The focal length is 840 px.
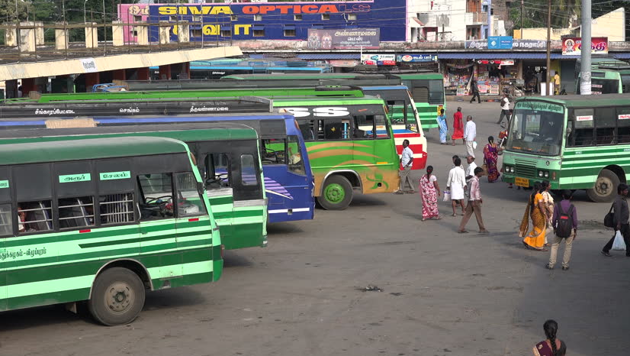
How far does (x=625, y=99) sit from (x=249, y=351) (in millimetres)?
15169

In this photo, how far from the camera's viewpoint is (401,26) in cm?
7025

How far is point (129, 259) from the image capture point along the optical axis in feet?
35.8

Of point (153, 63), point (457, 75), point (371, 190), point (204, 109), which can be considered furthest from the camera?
point (457, 75)

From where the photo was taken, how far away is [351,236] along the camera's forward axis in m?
17.5

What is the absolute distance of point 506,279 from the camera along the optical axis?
13605mm

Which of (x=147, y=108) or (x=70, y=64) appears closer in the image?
(x=147, y=108)

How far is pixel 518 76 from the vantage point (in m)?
60.0

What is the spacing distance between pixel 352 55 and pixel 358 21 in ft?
34.9

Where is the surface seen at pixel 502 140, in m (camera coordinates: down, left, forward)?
(-1.23, -6.12, 27.47)

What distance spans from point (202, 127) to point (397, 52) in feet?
157

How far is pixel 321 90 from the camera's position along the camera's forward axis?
865 inches

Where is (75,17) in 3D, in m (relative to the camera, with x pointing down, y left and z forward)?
(-14.49, 21.69, 76.04)

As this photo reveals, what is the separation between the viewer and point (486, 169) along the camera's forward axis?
25.3 metres

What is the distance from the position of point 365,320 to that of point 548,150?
10.9 meters

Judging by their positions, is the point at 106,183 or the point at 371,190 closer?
the point at 106,183

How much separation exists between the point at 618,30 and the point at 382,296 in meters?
62.4

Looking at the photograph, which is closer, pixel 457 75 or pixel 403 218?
pixel 403 218

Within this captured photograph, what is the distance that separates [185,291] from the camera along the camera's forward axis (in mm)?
12974

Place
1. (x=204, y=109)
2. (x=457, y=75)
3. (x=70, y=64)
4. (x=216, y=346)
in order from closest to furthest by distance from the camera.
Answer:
(x=216, y=346)
(x=204, y=109)
(x=70, y=64)
(x=457, y=75)

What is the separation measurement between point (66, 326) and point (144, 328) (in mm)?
1028

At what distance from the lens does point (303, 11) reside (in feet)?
234

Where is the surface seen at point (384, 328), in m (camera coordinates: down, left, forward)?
(1.93, -0.90, 10.83)
